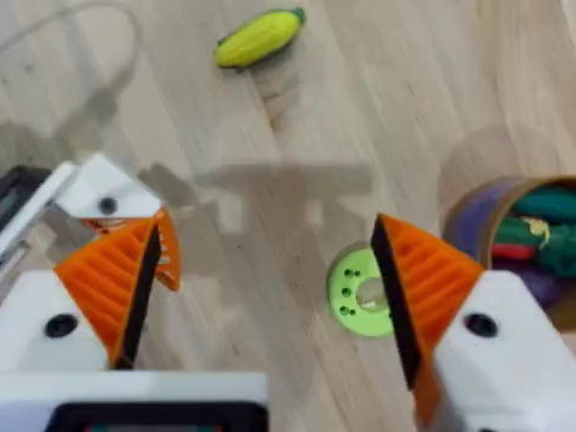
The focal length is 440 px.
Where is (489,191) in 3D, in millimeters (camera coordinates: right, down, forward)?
(192, -24, 435)

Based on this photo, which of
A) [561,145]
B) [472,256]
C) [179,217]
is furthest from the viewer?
[561,145]

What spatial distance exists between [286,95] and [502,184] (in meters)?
0.224

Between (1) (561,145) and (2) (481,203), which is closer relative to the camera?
(2) (481,203)

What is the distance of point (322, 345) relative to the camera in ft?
1.550

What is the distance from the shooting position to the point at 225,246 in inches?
17.70

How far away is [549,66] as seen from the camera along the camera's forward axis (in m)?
0.470

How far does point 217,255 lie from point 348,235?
0.137 metres

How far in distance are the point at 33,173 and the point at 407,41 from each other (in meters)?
0.368

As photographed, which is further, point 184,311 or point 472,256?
point 184,311

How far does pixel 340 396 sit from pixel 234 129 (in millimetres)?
306

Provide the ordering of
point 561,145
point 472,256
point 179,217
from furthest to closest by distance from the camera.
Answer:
point 561,145 → point 179,217 → point 472,256

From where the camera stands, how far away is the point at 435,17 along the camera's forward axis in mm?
450

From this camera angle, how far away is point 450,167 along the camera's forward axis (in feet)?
1.538

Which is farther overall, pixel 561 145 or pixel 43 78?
pixel 561 145

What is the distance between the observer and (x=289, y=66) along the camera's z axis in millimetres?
438

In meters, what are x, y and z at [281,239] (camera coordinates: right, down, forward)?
(-0.007, 0.024, 0.456)

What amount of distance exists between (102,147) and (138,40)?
110 mm

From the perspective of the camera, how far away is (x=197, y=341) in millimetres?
457

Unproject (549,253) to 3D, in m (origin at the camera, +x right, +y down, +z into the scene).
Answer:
(0.235, 0.034, 0.413)

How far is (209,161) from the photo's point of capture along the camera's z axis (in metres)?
0.439

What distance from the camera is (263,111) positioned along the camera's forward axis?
44.0cm

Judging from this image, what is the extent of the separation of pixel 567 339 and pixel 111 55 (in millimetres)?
567
